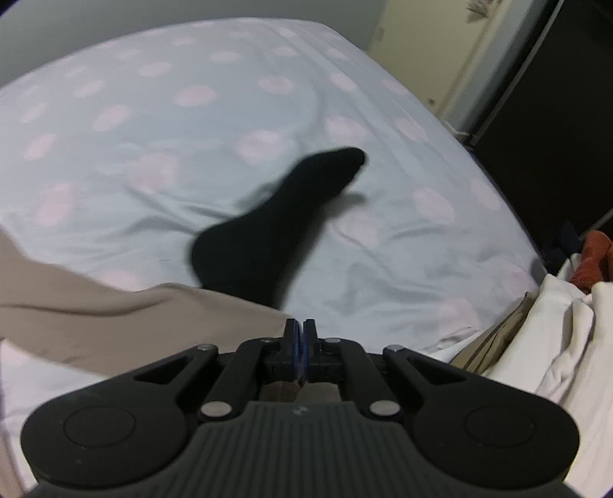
Camera distance of the dotted bedsheet near (153, 153)?
(a) 0.461 m
(b) 0.316 m
(c) 0.217 m

b

What is the distance between the camera and the black sock near (276, 230)?
(a) 0.530 m
(b) 0.264 m
(c) 2.130 m
(d) 1.063 m

b

how far away is point (149, 154) from the camera in this shot
(a) 0.314 m
(b) 0.642 m

a

What's the range from the camera to point (317, 64)?
(a) 1.063 m
(b) 0.523 m

b

Depth of point (543, 226) from the viewer?
(a) 0.584 m
(b) 1.027 m

b

